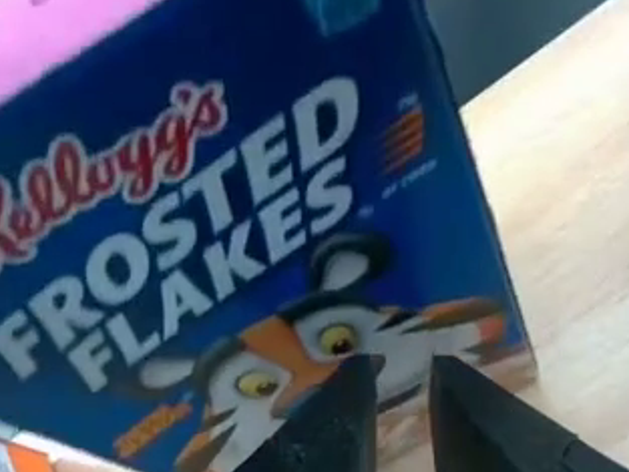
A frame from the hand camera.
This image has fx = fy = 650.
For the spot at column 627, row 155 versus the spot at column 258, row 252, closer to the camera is the spot at column 258, row 252.
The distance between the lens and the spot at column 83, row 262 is 7.6 centimeters.
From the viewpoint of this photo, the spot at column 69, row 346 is 8.4 centimeters away.
